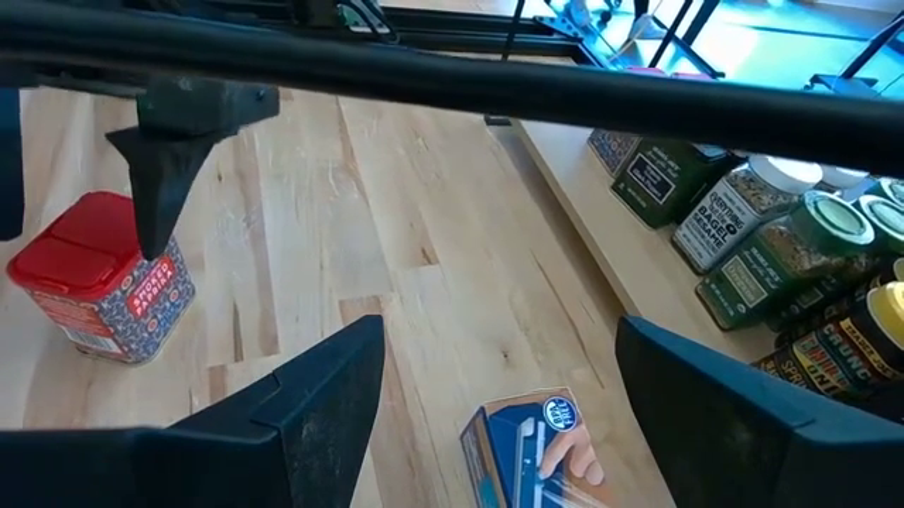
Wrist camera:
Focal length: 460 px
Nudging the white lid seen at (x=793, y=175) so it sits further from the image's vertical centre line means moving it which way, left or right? Right.
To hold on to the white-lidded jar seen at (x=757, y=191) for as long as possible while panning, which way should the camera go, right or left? Right.
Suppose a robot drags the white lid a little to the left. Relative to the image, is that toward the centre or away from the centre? Toward the centre.
